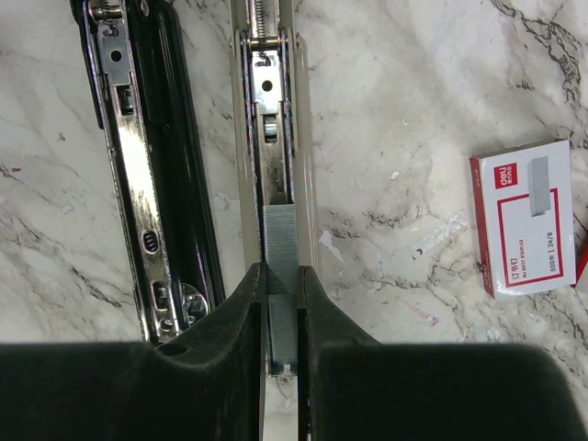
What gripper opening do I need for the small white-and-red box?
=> That'd be about 1.6 inches.
